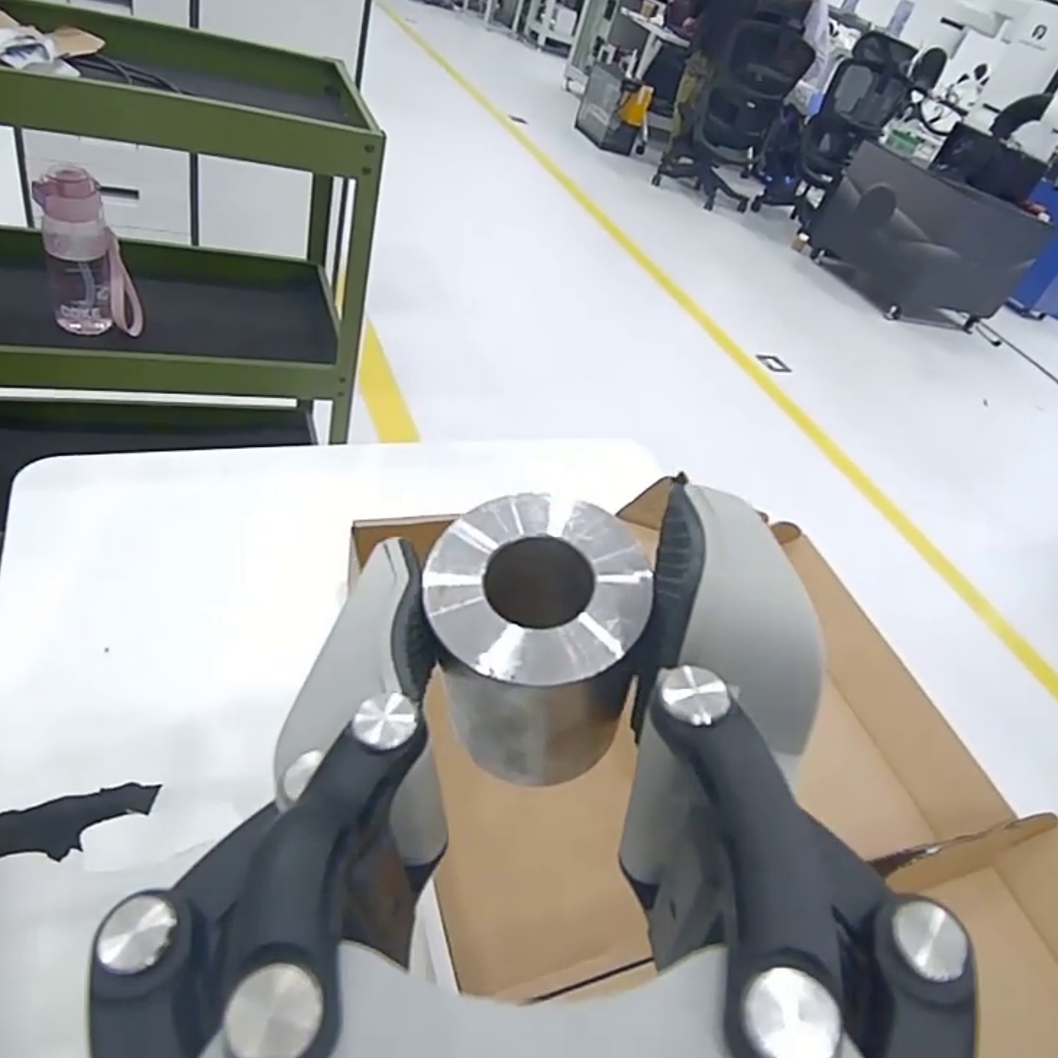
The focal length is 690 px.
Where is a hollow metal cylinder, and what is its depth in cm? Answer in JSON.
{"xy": [570, 643], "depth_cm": 10.8}
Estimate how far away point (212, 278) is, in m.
1.14
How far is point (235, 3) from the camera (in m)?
1.34
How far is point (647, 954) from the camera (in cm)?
34.4
